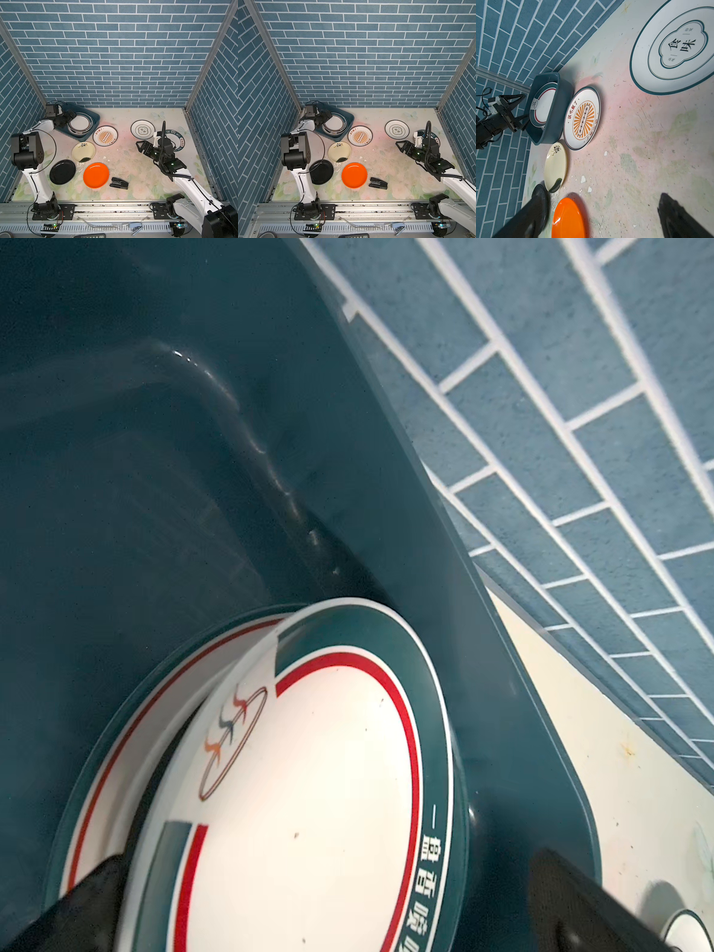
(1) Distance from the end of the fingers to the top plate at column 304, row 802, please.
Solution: 2.7 inches
